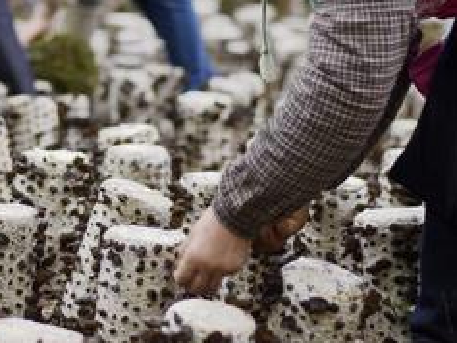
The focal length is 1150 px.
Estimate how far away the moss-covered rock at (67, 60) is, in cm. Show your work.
Edge pixels: (30, 63), (98, 63)
Physical size ≈ 32.5 cm
Apparent size = 98 − 30 = 68 px
Distance from the camera = focal length × physical size ÷ apparent size = 1150 × 32.5 ÷ 68 = 549.6 cm
